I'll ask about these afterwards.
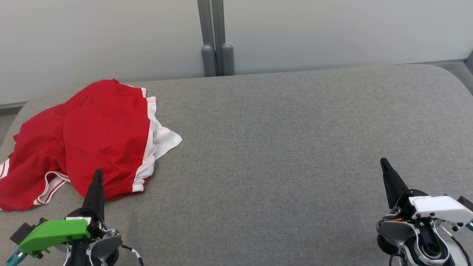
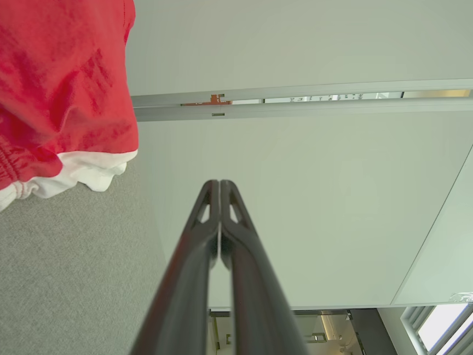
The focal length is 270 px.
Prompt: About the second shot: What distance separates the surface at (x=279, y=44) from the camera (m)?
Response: Relative to the camera, the surface at (x=279, y=44) sits at a depth of 0.646 metres.

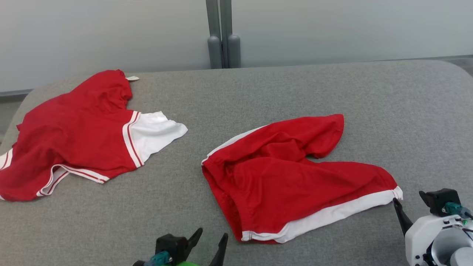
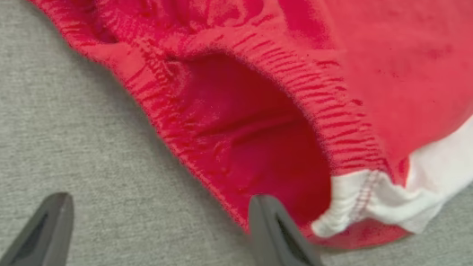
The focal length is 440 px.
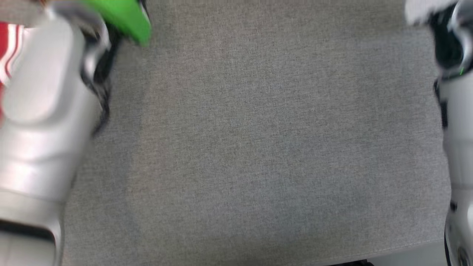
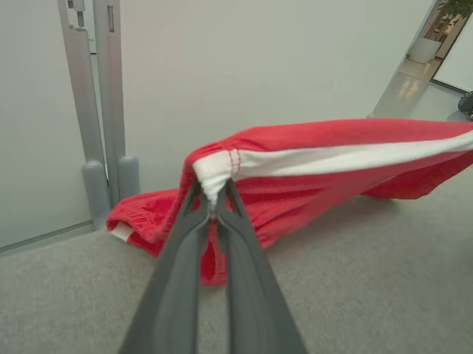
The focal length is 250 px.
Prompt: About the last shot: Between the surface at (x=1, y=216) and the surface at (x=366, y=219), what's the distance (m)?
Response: Going straight from the surface at (x=1, y=216) to the surface at (x=366, y=219) covers 0.589 metres.

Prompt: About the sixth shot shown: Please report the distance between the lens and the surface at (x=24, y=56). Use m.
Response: The surface at (x=24, y=56) has a depth from the camera of 0.290 metres.

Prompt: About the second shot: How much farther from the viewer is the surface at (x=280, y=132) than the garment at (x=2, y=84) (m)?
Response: Measured from the camera, the surface at (x=280, y=132) sits behind the garment at (x=2, y=84) by 0.656 metres.

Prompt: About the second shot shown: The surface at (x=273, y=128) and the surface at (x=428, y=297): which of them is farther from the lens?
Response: Of the surface at (x=273, y=128) and the surface at (x=428, y=297), the more remote from the camera is the surface at (x=428, y=297).

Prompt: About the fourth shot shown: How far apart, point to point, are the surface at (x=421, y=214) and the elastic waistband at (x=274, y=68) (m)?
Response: The distance from the surface at (x=421, y=214) to the elastic waistband at (x=274, y=68) is 0.083 metres.

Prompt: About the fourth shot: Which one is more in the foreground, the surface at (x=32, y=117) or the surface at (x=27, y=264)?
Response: Measured from the camera, the closer of the surface at (x=32, y=117) and the surface at (x=27, y=264) is the surface at (x=27, y=264).

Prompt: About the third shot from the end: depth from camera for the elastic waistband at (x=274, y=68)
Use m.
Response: In camera coordinates, the elastic waistband at (x=274, y=68) has a depth of 0.143 metres.

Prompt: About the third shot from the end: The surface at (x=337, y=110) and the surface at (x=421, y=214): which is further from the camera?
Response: Of the pair the surface at (x=337, y=110) and the surface at (x=421, y=214), the one farther out is the surface at (x=421, y=214).

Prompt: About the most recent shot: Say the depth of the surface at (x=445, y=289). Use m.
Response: The picture puts the surface at (x=445, y=289) at a depth of 0.235 metres.

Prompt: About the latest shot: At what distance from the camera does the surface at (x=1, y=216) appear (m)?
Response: The surface at (x=1, y=216) is at a depth of 0.396 metres.

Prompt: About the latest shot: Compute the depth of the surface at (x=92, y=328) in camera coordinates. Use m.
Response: The surface at (x=92, y=328) has a depth from the camera of 0.141 metres.

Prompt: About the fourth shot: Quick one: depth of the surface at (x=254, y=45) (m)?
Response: Relative to the camera, the surface at (x=254, y=45) sits at a depth of 0.150 metres.

